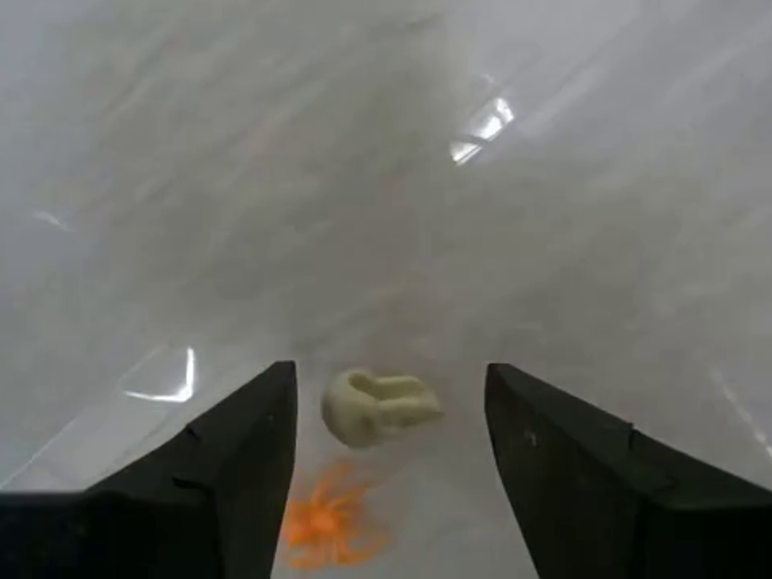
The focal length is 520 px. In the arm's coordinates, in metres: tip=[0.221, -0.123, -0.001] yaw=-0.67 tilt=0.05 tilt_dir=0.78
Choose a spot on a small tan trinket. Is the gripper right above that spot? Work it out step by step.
Small tan trinket: pixel (378, 407)
Spot straight below the gripper: (391, 373)
Error right in the image ~ -0.002 m
Error up in the image ~ -0.007 m
Image right, in the arm's axes = (cos(yaw), sin(yaw)) = (cos(-0.67), sin(-0.67)) = (0.784, -0.621)
Image up, in the arm's axes = (-sin(yaw), cos(yaw)) = (0.621, 0.784)
Move = error right * image right + error up * image up = -0.002 * (0.784, -0.621) + (-0.007) * (0.621, 0.784) = (-0.006, -0.004) m
Target = tip + move = (0.221, -0.123) + (-0.006, -0.004) = (0.215, -0.127) m
Length of the move = sqrt((-0.006)**2 + (-0.004)**2) = 0.007 m
Lined up (within 0.02 m)? 0.007 < 0.02, so yes
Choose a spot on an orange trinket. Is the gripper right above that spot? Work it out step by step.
Orange trinket: pixel (328, 518)
Spot straight below the gripper: (391, 373)
Error right in the image ~ -0.014 m
Error up in the image ~ -0.042 m
Image right, in the arm's axes = (cos(yaw), sin(yaw)) = (cos(-0.67), sin(-0.67)) = (0.784, -0.621)
Image up, in the arm's axes = (-sin(yaw), cos(yaw)) = (0.621, 0.784)
Move = error right * image right + error up * image up = -0.014 * (0.784, -0.621) + (-0.042) * (0.621, 0.784) = (-0.037, -0.024) m
Target = tip + move = (0.221, -0.123) + (-0.037, -0.024) = (0.184, -0.147) m
Length of the move = sqrt((-0.037)**2 + (-0.024)**2) = 0.044 m
Lined up (within 0.02 m)? 0.044 >= 0.02, so no
